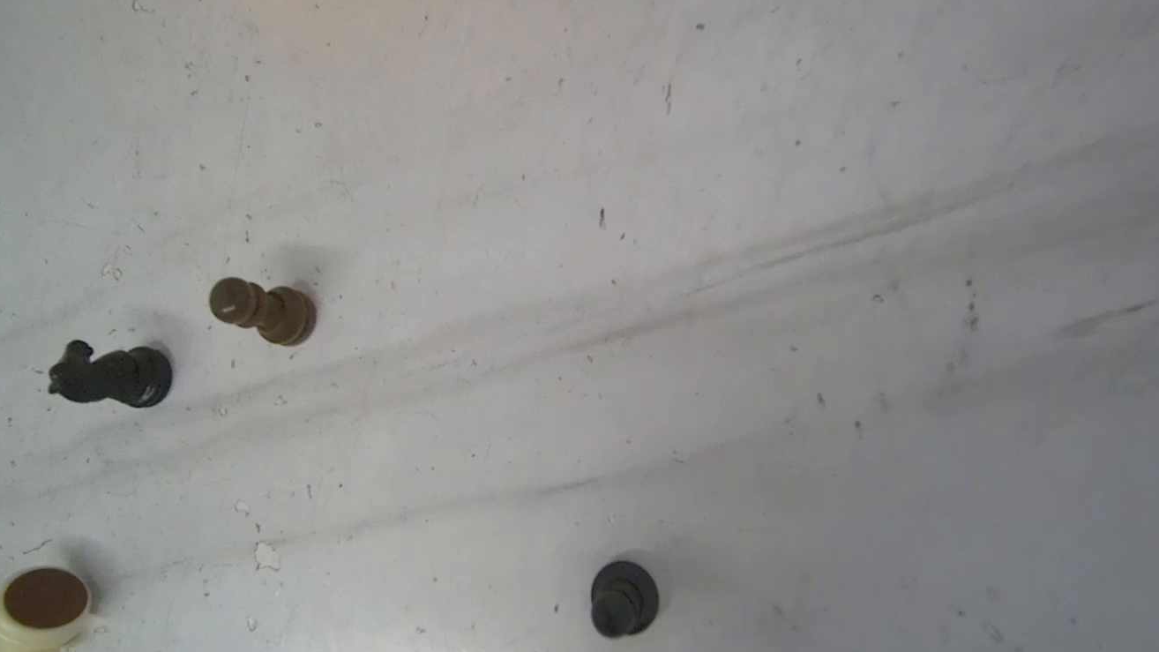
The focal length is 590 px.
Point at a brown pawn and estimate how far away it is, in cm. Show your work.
Position in the image: (276, 309)
Opposite edges: (210, 301), (314, 321)
Apparent size = sqrt((314 - 210)^2 + (321 - 301)^2) = 106 px
Actual size ≈ 2.7 cm
Depth = focal length * actual size / apparent size = 590 * 2.7 / 106 = 15.0 cm
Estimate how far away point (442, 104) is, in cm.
16.5
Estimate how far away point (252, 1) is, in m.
0.186
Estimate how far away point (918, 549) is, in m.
0.126
